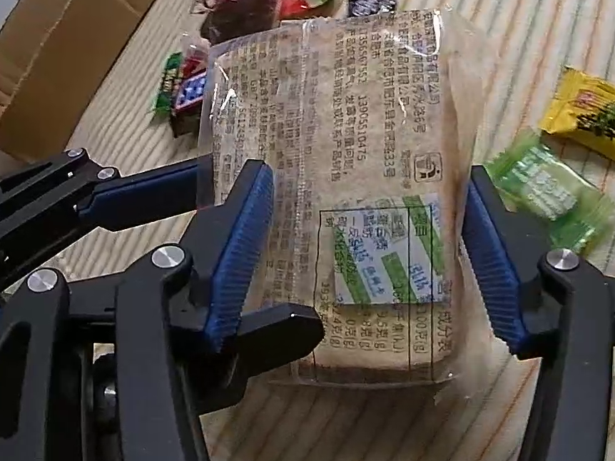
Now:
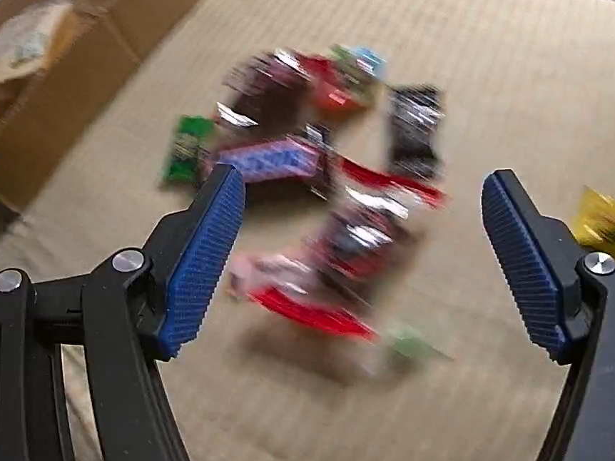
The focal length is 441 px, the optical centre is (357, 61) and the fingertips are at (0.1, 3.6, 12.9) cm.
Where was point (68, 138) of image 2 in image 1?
[85, 96]
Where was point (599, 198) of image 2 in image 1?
[585, 80]
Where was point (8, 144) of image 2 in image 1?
[25, 107]
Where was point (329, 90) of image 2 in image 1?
out of view
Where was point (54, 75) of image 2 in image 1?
[55, 40]
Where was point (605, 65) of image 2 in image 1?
out of view
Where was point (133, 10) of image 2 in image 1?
out of view
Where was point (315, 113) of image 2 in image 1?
[273, 22]
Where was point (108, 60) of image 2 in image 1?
[111, 19]
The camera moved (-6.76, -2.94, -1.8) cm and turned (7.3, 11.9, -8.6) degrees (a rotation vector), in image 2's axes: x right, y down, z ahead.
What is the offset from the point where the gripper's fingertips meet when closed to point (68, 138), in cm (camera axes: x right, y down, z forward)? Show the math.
Same point in image 1: (85, 96)
Lens distortion: significant, but it mostly cancels in the depth
Corrected for the turn = (85, 96) rotated by (-7.3, -11.9, 8.6) degrees = (-75, 108)
Disparity in x = -75 − 68 = -143 px
Pixels from centre = -75 − 357 = -432 px
Depth = (focal length × move right − pixels from centre × move ahead) ÷ disparity = (441 × (-6.76) − (-432) × (-1.8)) ÷ (-143) = (-2981.16 − 777.6) ÷ (-143) = -3758.76 ÷ (-143) = 26.3 cm
Right of the camera ≈ -20.8 cm
Down from the camera ≈ 5.6 cm
Offset = (right, down, depth) − fingertips = (-20.8, 5.6, 26.3) − (0.1, 3.6, 12.9) = (-20.9, 2.0, 13.4) cm
Between the fingers? no
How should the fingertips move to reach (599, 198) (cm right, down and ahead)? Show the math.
Same point in image 1: (585, 80)
Lens distortion: too large to triangulate
Estimated depth ≈ 18.0 cm
Right of the camera ≈ 11.5 cm
Down from the camera ≈ 6.5 cm
Offset = (right, down, depth) − fingertips = (11.5, 6.5, 18.0) − (0.1, 3.6, 12.9) = (11.4, 2.9, 5.1) cm
Between the fingers? no
